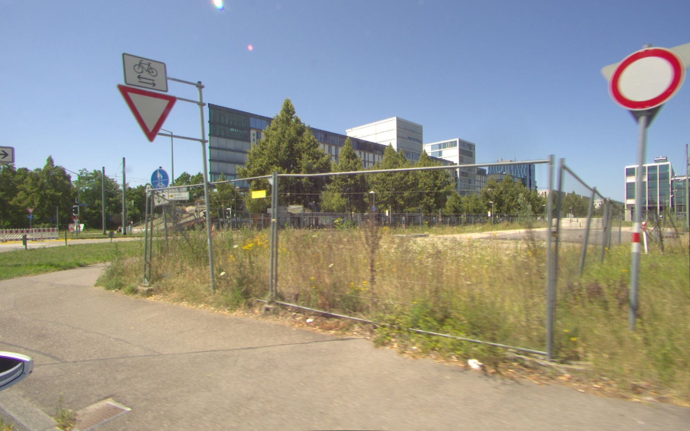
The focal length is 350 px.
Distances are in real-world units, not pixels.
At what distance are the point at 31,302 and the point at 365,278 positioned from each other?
20.1ft

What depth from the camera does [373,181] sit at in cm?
5293

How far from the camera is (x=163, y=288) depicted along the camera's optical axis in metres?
6.48

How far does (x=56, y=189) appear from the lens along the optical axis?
190 ft

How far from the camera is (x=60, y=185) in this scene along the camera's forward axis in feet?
192

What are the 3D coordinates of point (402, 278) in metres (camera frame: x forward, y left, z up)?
(5.00, -0.81, -0.77)

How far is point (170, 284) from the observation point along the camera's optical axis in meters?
6.50

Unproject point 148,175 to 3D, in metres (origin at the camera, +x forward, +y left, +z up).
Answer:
(9.91, 5.52, 1.25)

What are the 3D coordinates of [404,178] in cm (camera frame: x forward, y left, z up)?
(5154, -856, 617)

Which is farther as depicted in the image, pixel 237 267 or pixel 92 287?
pixel 92 287

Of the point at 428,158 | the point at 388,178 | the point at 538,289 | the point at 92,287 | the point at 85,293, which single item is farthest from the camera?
the point at 428,158

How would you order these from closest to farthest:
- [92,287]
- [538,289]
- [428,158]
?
[538,289], [92,287], [428,158]

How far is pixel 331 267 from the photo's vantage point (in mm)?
5554

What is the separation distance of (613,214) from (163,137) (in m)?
16.1

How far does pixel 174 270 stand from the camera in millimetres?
7209

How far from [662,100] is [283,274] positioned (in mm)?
4947

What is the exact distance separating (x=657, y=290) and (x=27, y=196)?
7467 centimetres

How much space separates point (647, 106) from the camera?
3555 millimetres

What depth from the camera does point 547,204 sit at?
14.5 feet

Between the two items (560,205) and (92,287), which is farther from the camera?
(92,287)

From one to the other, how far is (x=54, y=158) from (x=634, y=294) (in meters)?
76.7

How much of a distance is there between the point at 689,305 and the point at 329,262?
14.5ft

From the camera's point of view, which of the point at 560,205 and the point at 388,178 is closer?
the point at 560,205
